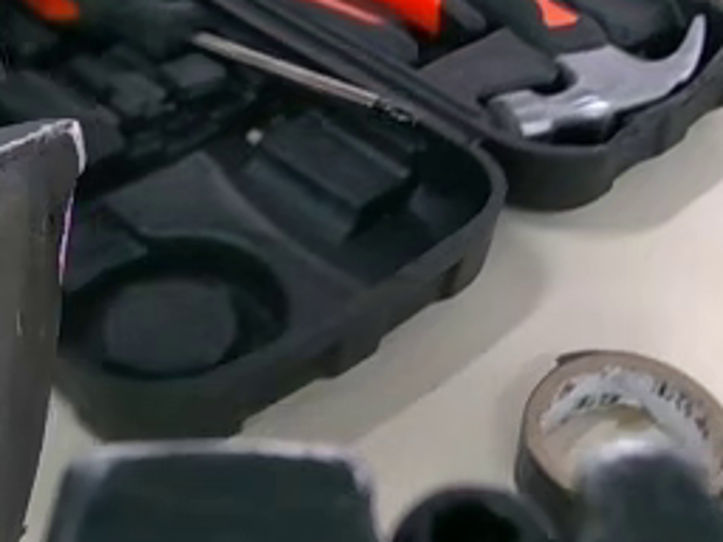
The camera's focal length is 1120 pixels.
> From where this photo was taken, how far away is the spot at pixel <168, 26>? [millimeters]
approximately 373 mm
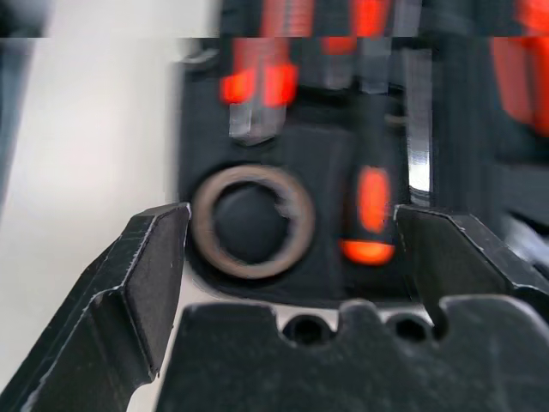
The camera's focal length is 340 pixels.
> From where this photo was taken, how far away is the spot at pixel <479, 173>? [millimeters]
approximately 167 mm
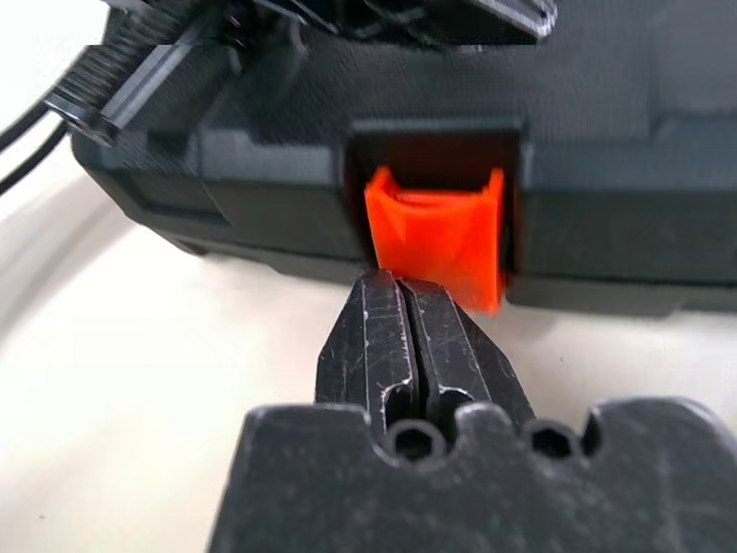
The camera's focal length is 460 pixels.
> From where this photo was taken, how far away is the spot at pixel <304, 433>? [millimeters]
approximately 51 mm
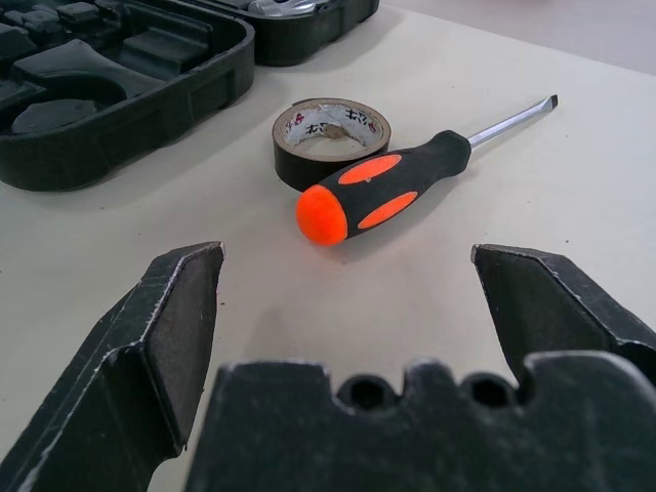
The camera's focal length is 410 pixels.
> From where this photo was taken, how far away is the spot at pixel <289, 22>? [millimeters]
approximately 232 mm
